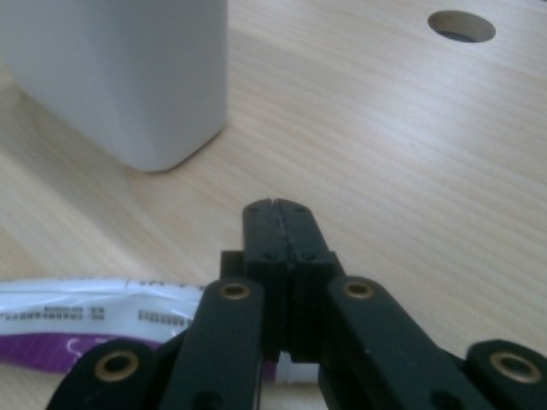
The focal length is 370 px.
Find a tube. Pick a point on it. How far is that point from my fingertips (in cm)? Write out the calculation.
Where the fingertips would meet: at (268, 226), depth ≈ 11.2 cm
Tube: at (31, 328), depth ≈ 12.2 cm
Ahead = object depth − fingertip depth = 12.2 − 11.2 = 1.0 cm
Right of the fingertips ≈ -7.7 cm
Down from the fingertips ≈ 3.5 cm
Straight-line distance = √(ahead² + right² + down²) = √(1.0² + (-7.7)² + 3.5²) = 8.5 cm
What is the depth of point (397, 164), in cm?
19.4
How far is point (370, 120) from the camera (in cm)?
21.4
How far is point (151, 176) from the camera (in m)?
0.193
